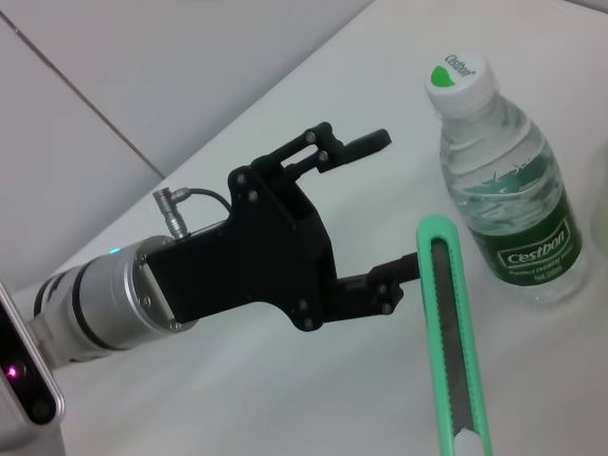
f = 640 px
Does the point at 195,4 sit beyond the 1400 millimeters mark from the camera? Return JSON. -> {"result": false}
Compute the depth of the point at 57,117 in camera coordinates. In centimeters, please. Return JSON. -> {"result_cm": 69.7}
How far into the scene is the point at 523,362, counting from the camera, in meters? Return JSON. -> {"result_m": 0.396}
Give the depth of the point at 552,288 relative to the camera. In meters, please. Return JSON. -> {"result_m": 0.395}
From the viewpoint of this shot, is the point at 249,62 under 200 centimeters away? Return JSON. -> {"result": true}
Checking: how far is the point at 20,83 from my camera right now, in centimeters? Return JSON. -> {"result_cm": 66.5}
